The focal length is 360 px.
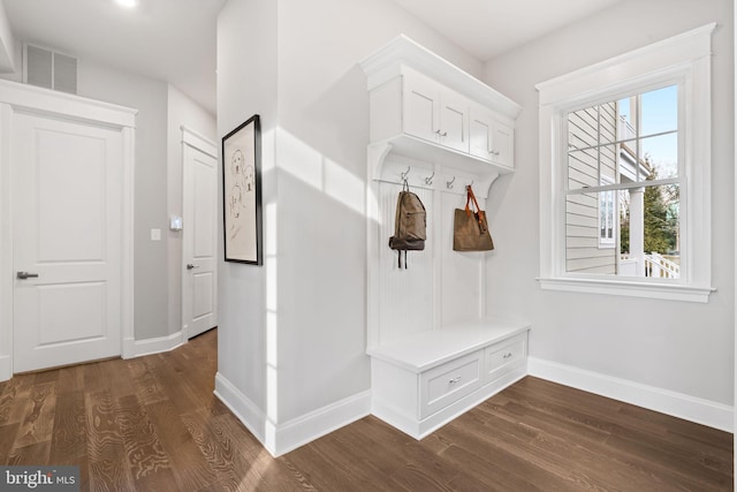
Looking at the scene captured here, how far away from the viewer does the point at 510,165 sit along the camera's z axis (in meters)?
3.05

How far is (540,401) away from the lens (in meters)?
2.49

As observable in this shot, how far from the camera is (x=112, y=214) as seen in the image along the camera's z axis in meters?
3.44

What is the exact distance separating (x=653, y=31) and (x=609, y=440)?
2.62 m

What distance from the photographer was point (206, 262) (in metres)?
4.47

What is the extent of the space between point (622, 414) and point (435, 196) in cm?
191

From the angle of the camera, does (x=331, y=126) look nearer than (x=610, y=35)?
Yes

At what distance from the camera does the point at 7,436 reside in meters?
2.03

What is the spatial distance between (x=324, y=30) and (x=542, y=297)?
2558 mm

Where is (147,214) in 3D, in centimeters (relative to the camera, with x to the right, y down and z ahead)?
(-225, -32, 363)

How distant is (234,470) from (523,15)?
11.5 feet

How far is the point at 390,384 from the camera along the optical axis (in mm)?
2203

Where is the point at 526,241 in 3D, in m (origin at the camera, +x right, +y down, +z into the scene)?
(1.35, -0.04, 3.03)

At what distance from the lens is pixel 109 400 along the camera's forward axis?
99.2 inches

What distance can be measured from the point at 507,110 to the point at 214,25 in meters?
2.45

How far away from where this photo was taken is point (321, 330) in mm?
2090

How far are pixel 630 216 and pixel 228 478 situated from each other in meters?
3.06

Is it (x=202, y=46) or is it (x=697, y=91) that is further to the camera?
(x=202, y=46)

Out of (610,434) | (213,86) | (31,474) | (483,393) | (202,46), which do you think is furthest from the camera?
(213,86)

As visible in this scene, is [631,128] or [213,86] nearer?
[631,128]

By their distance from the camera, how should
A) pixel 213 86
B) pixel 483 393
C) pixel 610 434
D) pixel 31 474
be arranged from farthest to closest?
pixel 213 86 > pixel 483 393 > pixel 610 434 > pixel 31 474

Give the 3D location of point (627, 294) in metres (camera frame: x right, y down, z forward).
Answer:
(1.82, 0.34, 2.51)

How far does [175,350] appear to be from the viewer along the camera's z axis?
12.2ft
